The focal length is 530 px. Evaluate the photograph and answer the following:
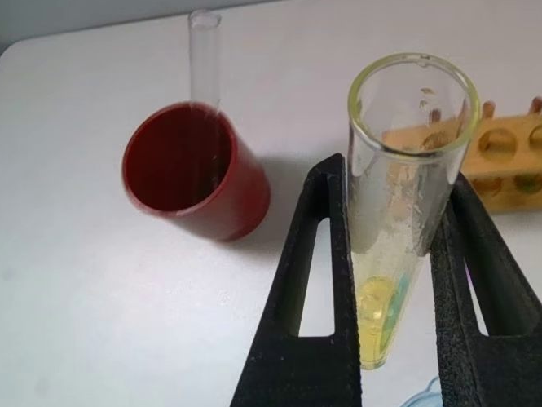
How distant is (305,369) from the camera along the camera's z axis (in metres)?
0.078

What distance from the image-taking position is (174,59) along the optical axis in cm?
50.9

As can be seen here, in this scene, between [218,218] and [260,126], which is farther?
[260,126]

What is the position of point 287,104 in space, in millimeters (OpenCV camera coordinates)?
(15, -85, 455)

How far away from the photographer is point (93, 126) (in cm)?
51.3

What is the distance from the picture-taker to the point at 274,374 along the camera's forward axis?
3.08 inches

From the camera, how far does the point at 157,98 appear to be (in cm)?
50.0

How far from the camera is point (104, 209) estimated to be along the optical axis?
0.478 meters

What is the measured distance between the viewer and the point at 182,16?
0.523 meters

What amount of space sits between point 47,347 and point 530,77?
1.453ft

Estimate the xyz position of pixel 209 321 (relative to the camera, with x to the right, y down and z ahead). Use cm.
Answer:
(-4.5, 9.0, 41.3)

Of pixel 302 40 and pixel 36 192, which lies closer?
pixel 302 40

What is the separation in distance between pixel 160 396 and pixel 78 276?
0.127 m

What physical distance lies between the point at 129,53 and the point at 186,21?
0.208 feet

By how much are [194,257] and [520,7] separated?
34.0 centimetres

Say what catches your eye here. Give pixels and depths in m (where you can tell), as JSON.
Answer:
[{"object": "empty clear tube", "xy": [204, 59]}, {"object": "dark red cup", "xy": [193, 169], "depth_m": 0.432}]

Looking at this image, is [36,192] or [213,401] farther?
[36,192]

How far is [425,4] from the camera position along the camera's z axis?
0.443 meters
